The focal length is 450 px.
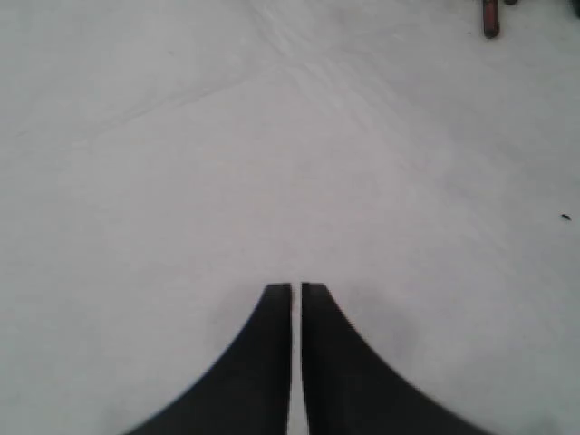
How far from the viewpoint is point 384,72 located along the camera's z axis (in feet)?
0.668

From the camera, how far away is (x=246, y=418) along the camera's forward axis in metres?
0.062

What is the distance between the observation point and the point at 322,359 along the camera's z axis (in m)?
0.081

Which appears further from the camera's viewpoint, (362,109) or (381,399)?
(362,109)

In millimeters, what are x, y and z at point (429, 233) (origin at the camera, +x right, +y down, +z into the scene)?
(58, 15, 187)

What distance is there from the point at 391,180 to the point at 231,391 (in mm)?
140

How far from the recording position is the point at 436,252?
0.605 ft

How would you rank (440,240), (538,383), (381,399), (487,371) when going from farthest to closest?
(538,383) → (487,371) → (440,240) → (381,399)

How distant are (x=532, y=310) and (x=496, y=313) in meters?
0.043

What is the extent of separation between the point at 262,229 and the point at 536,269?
0.137m

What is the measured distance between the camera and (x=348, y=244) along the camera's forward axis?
0.615ft

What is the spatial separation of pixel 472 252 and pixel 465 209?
0.018 metres

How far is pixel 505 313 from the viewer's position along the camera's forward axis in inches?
8.17

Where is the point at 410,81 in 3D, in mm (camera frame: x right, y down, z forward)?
(54, -53, 201)

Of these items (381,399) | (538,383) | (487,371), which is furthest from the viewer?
(538,383)

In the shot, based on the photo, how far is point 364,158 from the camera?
19.6 centimetres

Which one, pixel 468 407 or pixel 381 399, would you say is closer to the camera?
pixel 381 399

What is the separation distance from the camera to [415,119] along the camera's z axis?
194 mm

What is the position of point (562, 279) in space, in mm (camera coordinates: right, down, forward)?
(147, 44, 244)

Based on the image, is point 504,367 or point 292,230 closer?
point 292,230

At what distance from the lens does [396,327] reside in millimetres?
179

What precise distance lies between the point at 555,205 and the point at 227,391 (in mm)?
206

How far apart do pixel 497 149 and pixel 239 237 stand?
11.7 centimetres
